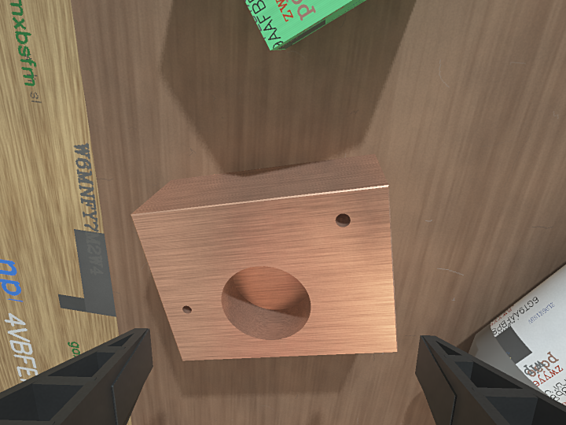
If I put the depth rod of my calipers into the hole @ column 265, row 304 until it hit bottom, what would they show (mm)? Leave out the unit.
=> 22
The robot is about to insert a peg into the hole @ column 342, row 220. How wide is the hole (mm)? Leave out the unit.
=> 6
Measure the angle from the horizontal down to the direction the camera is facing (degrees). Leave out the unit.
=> 65
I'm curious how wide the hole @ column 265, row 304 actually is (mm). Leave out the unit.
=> 41
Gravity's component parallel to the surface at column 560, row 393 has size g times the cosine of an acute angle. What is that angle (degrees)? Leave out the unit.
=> 89
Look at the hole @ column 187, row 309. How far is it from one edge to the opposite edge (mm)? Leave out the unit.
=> 4
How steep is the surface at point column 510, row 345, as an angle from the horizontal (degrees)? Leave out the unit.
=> 70
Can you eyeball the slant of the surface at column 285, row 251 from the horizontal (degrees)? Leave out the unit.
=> 0
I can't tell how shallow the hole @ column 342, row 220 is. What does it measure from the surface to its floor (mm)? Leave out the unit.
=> 9
